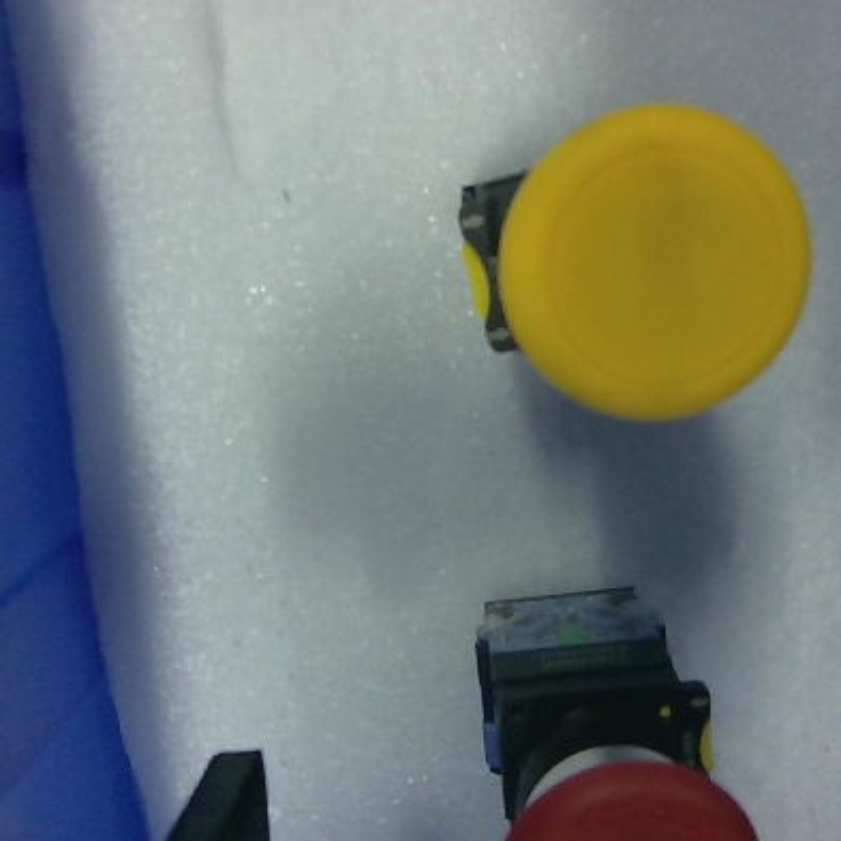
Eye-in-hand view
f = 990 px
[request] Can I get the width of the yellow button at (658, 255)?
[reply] roughly 0.038 meters
